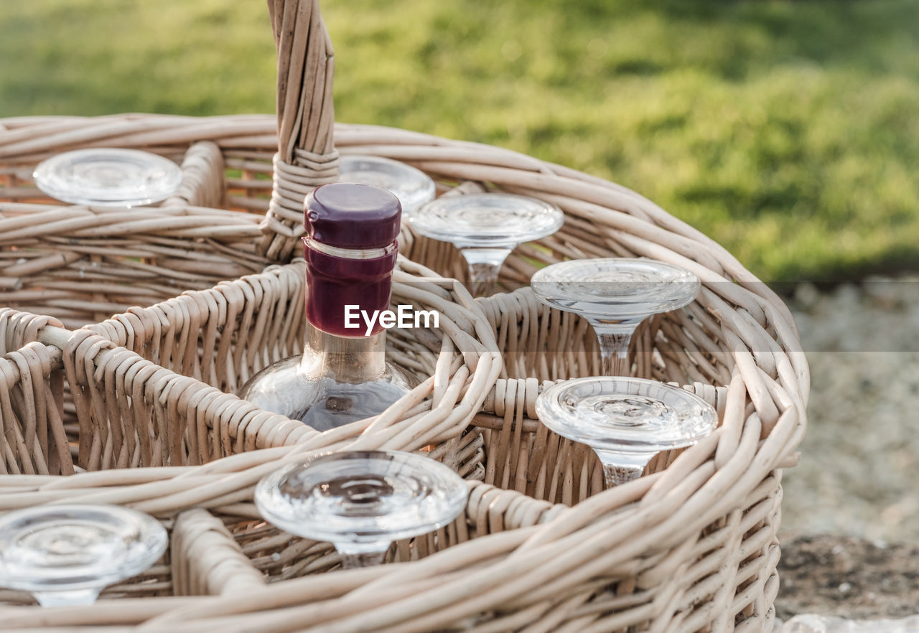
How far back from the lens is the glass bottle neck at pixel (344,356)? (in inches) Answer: 25 in
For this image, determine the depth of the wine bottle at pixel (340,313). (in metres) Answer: 0.60 m
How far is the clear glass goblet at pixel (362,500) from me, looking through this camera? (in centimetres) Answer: 52 cm
